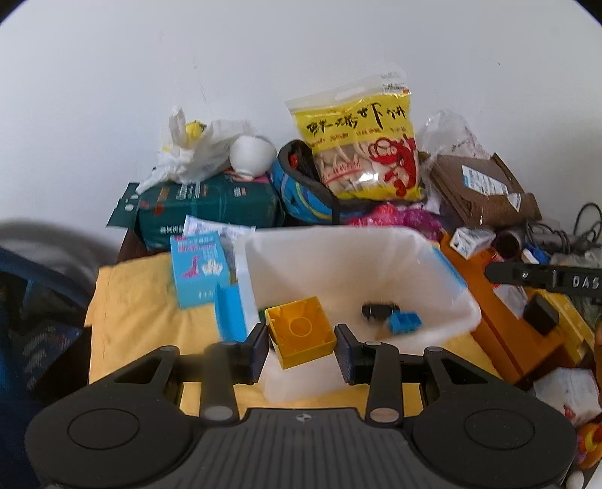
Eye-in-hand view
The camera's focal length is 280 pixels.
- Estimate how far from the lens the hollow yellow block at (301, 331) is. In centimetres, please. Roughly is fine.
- 14 centimetres.
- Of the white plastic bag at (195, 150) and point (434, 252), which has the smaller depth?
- Point (434, 252).
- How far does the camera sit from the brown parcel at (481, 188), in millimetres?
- 481 millimetres.
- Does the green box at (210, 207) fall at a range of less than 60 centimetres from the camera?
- Yes.
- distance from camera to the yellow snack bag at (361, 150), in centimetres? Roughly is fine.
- 52 centimetres.
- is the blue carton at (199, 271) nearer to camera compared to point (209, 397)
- No.
